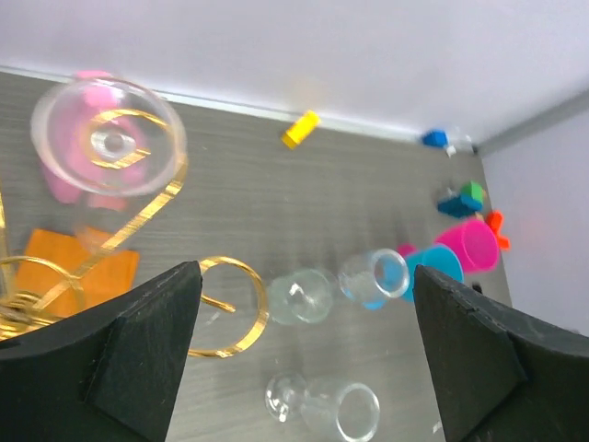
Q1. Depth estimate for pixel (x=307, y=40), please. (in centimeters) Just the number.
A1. 55.3

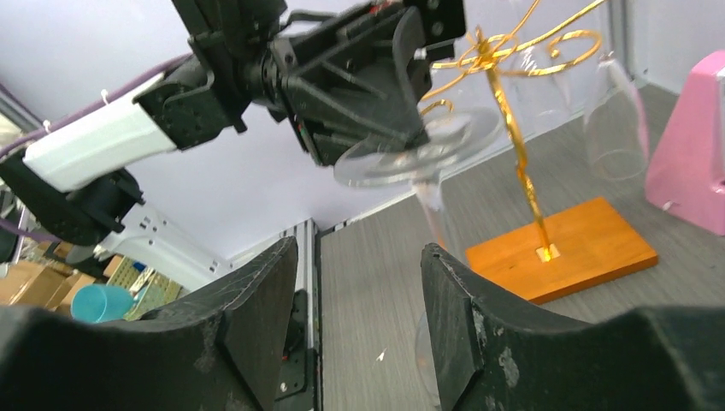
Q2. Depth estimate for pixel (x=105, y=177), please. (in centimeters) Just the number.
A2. 43.0

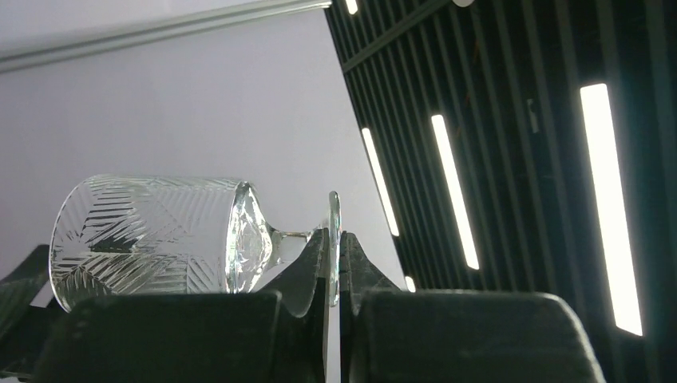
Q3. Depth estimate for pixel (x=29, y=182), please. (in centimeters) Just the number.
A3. 66.7

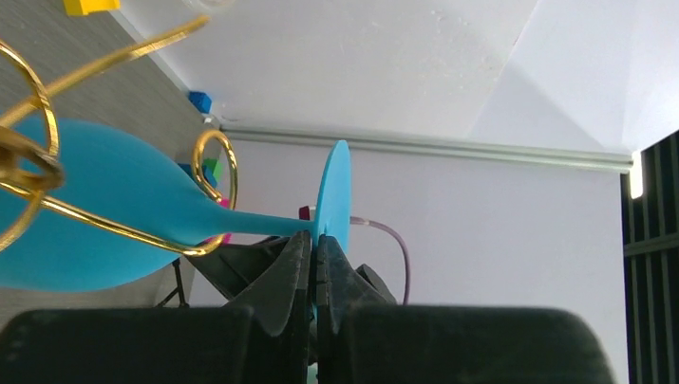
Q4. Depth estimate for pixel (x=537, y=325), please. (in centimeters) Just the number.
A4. 3.4

